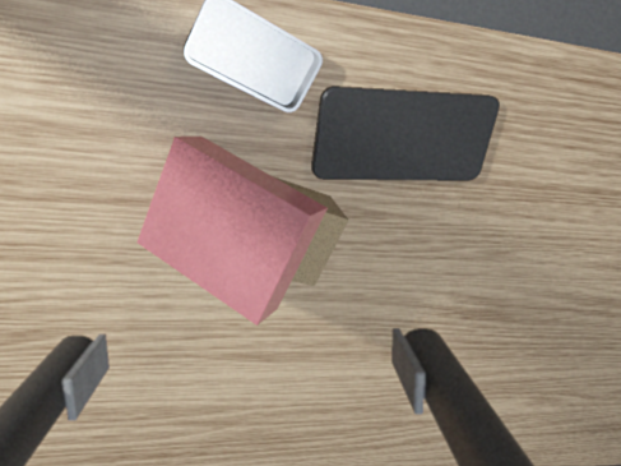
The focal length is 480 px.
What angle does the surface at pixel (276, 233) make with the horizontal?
40 deg
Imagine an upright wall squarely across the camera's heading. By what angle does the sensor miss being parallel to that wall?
57 deg
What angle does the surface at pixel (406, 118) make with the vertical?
90 deg
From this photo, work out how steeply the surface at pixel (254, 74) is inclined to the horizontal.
0 deg
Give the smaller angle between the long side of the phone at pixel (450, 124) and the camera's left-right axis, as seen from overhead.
8 deg
